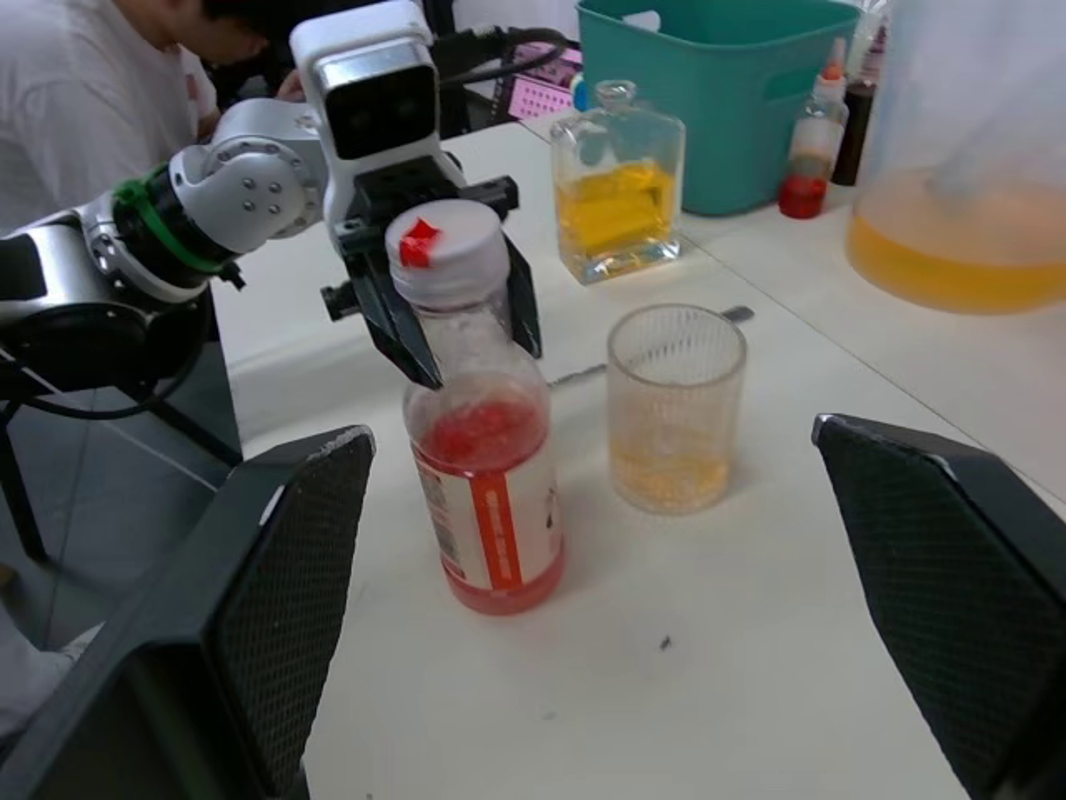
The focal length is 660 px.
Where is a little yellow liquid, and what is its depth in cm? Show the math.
Position in the image: (667, 474)
Endpoints: (613, 475), (725, 489)
Apparent size = sqrt((725 - 613)**2 + (489 - 475)**2) = 113 px
Real size ~ 6.3 cm
Depth = focal length * real size / apparent size = 660 * 6.3 / 113 = 36.8 cm
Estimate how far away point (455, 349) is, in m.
0.232
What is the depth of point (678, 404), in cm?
30.9
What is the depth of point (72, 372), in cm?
35.2
